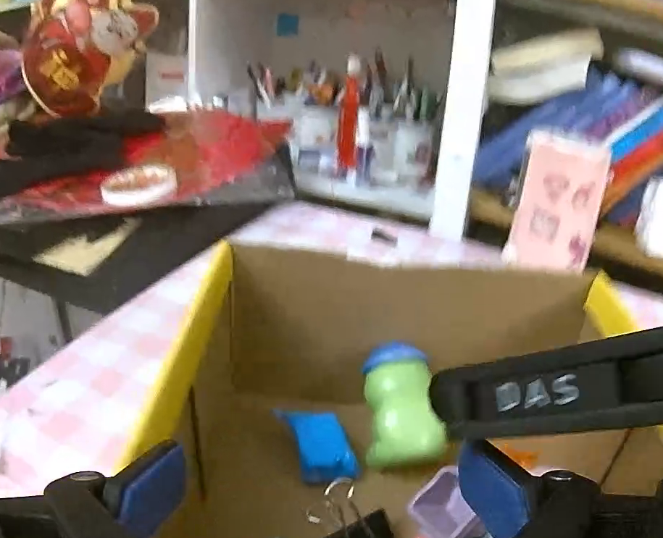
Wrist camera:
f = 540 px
Depth-wise, how much farther is the spot at pixel <5, 231> than the spot at pixel <225, 368> in centimetres? Reply in plain English.
The additional distance from the camera to the spot at pixel <5, 231>, beyond the spot at pixel <225, 368>, is 19.4 centimeters.
Which one is less deep in the scene, the spot at pixel <101, 532> or the spot at pixel <215, 514>? Reply in plain English.
Comparing the spot at pixel <101, 532> and the spot at pixel <215, 514>, the smaller distance from the camera belongs to the spot at pixel <101, 532>.
Distance of the spot at pixel <193, 437> from the lens in centimetres? Reply in plain English.
The depth of the spot at pixel <193, 437> is 24.6 centimeters.
Give me the depth of the spot at pixel <43, 509>. (in centimetres) Reply in plain English.
The range from the camera to the spot at pixel <43, 509> is 8.0 centimeters.
Please determine how far apart the spot at pixel <45, 61> and the spot at pixel <225, 368> are. (in centimetres) Reply in plain English.
In the real scene, the spot at pixel <45, 61> and the spot at pixel <225, 368> are separated by 65.2 centimeters, point to point.
